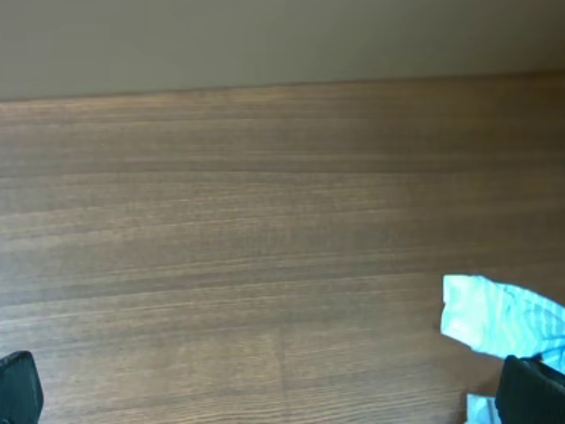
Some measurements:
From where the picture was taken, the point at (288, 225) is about 49.4 cm away.
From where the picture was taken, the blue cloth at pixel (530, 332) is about 47.0 cm away.
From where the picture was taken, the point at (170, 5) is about 43.3 cm away.
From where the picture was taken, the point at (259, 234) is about 48.5 cm away.
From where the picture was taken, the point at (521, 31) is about 55.6 cm away.
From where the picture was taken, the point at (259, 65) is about 53.3 cm away.
